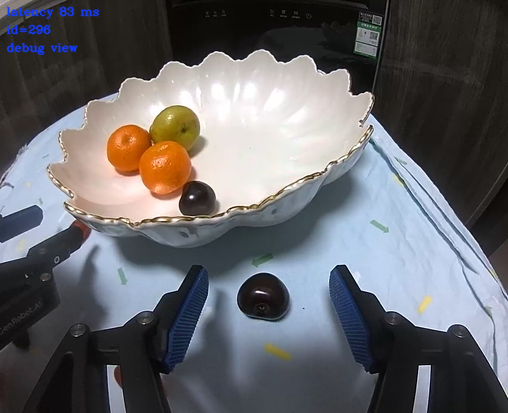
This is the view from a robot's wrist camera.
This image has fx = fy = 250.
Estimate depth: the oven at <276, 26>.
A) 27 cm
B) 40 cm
B
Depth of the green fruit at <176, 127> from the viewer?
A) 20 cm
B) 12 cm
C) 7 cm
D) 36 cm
A
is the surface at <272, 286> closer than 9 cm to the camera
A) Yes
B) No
B
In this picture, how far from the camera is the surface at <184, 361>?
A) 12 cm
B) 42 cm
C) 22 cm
A
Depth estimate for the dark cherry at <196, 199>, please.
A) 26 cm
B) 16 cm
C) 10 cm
B
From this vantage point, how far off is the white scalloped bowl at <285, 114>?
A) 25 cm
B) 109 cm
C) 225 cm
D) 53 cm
A
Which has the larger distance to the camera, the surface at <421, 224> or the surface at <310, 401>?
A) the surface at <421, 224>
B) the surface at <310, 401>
A
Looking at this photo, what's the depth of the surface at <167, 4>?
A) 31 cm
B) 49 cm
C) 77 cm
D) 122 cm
B
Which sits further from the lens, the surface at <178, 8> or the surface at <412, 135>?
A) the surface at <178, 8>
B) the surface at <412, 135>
A
